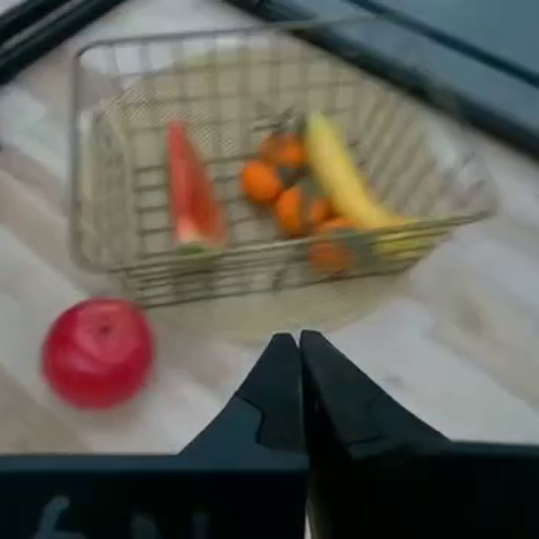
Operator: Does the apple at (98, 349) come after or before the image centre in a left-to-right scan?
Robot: before
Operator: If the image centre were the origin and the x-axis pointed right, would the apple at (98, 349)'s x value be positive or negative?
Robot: negative
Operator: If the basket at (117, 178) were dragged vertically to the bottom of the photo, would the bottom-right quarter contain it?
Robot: no
